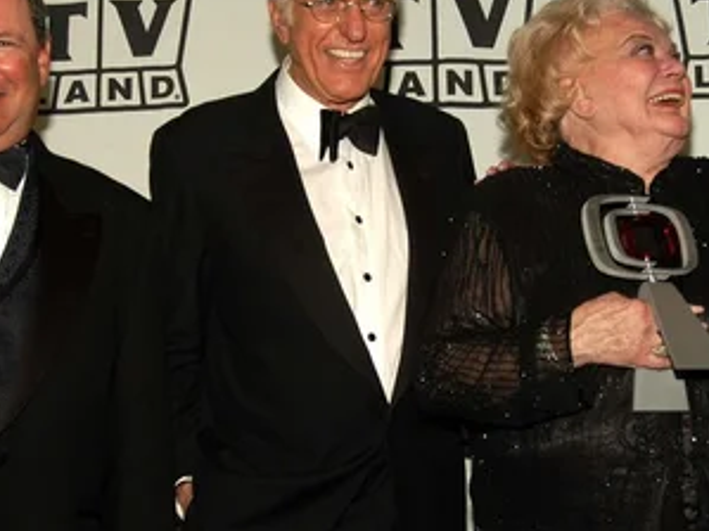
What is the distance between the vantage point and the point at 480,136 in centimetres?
374

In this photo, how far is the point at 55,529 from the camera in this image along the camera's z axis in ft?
7.95

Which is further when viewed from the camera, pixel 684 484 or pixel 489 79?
pixel 489 79

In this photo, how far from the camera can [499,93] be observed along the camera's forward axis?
3746mm

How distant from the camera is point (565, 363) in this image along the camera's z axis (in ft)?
7.35

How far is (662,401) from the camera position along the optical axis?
227 cm

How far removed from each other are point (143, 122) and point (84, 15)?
0.99 feet

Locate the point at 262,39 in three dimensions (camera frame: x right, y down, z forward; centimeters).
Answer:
(-23, -56, 376)

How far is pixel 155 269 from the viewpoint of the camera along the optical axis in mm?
2622

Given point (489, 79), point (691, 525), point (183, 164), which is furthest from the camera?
point (489, 79)

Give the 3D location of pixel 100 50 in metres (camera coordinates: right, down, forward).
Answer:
(-0.63, -0.53, 3.77)

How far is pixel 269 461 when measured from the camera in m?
2.64

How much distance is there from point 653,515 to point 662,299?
1.07 ft

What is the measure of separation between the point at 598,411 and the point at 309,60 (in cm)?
93

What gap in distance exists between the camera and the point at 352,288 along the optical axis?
2.68 meters

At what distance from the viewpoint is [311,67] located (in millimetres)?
2836

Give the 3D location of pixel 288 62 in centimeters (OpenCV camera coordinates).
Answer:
(-13, -40, 297)

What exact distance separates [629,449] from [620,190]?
435 mm

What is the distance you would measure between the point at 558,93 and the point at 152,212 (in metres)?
0.74

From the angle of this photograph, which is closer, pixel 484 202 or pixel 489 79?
pixel 484 202

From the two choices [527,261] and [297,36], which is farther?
[297,36]

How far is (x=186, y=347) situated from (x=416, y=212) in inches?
19.1

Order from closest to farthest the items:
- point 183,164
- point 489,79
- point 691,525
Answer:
1. point 691,525
2. point 183,164
3. point 489,79
